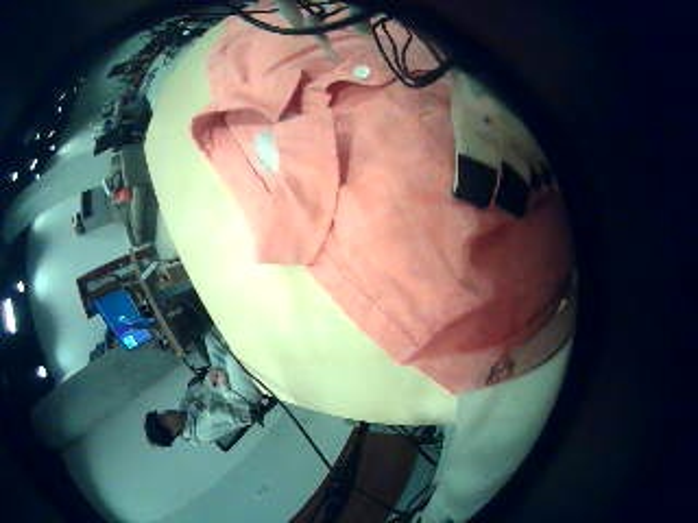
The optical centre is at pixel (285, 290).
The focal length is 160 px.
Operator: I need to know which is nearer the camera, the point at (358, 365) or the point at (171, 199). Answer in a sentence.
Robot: The nearer one is the point at (358, 365).
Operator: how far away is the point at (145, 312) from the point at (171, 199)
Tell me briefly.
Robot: Close to 1.763 m.
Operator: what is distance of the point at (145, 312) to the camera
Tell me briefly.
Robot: About 1.388 m from the camera.
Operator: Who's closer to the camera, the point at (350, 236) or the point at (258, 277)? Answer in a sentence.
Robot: The point at (350, 236) is closer.
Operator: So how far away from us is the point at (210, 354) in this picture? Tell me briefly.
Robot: Depth: 1.129 m.
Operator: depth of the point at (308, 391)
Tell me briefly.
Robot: 0.229 m, roughly.
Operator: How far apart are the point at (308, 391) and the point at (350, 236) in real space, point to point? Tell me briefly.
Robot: approx 0.234 m
